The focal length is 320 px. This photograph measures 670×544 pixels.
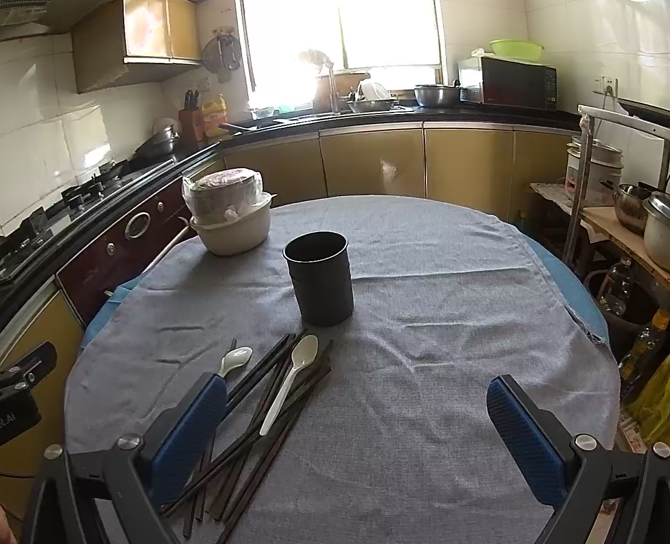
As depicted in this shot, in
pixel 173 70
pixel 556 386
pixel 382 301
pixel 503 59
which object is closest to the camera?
pixel 556 386

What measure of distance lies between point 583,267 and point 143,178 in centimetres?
148.0

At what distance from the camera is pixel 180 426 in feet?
0.26

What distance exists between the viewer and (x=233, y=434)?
0.28 meters

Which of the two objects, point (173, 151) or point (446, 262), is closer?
point (446, 262)

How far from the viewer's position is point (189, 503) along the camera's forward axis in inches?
8.41

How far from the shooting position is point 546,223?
1.28m

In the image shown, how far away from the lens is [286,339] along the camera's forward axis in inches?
15.50

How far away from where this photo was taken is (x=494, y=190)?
1249 mm

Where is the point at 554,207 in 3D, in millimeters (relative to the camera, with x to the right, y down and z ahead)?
(1027, -318, 1201)

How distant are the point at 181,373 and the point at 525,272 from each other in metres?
0.53

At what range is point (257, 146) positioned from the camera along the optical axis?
3.969 ft

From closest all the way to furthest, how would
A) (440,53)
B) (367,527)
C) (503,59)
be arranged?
(367,527) < (503,59) < (440,53)

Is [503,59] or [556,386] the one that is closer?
[556,386]

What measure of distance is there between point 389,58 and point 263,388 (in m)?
1.83

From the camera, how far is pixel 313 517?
205 mm

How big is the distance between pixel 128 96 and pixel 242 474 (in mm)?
1800

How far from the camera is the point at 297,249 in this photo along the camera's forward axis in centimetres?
41.3

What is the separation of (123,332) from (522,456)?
578 mm

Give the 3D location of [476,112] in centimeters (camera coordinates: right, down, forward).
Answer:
(58.8, -68.6, 111.6)

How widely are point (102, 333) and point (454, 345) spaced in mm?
583

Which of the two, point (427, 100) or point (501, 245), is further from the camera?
point (427, 100)

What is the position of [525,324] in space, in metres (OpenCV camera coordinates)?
(0.244, 0.067, 0.347)
